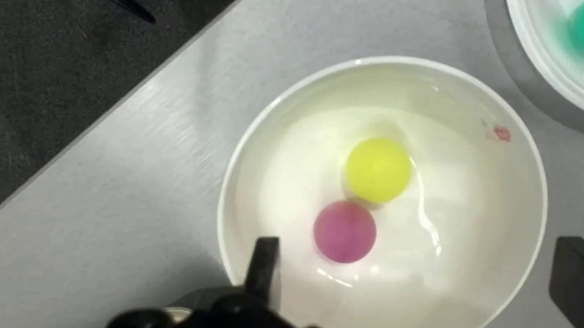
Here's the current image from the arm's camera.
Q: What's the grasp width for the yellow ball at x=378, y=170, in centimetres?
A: Probably around 4.0 cm.
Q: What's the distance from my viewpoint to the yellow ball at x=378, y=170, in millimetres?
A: About 292 mm from the camera.
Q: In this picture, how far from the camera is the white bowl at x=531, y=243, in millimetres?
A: Depth: 277 mm.
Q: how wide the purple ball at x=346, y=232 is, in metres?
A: It measures about 0.039 m.
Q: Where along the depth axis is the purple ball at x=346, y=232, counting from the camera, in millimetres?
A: Roughly 311 mm.
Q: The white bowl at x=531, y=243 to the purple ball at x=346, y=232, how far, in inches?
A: 4.1 in or so.
